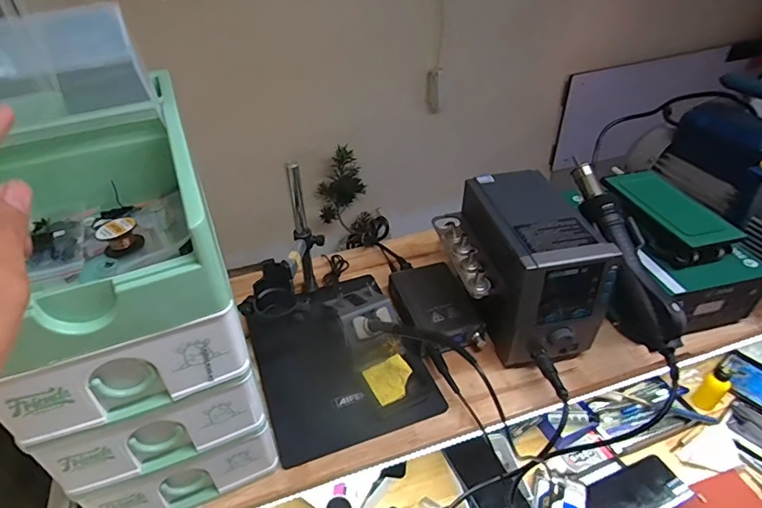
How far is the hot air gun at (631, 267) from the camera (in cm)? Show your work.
Opposite edges: (576, 166), (674, 353)
Actual span ≈ 24.7 cm
Span in the image = sqrt((674 - 576)^2 + (353 - 166)^2) = 211 px
Focal length ≈ 470 px
Depth = focal length * actual span / span in the image = 470 * 24.7 / 211 = 55.0 cm
